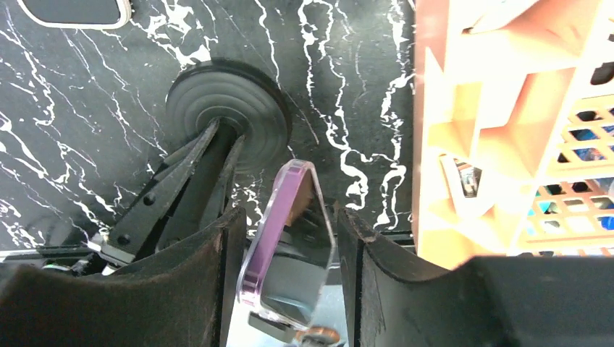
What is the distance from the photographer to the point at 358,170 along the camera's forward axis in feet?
1.060

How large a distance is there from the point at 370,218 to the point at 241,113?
200 mm

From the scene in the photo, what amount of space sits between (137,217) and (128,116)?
122mm

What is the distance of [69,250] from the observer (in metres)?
0.474

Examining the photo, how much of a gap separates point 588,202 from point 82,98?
46.5 centimetres

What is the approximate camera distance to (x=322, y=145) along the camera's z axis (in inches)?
12.00

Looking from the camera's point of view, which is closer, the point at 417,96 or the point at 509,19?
the point at 509,19

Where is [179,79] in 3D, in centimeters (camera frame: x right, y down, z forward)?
(-10.6, -8.0, 25.9)

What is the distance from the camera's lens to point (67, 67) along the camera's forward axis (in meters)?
0.264

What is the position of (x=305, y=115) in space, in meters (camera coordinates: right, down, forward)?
(-0.001, -0.055, 0.282)

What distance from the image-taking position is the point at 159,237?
23.6 cm

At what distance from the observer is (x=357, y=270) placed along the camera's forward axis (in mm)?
96

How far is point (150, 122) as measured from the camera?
298mm

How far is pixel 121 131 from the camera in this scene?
30.9 cm

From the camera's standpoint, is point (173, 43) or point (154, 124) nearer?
point (173, 43)

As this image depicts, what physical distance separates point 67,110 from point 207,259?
29.8cm

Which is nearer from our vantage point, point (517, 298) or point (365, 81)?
point (517, 298)
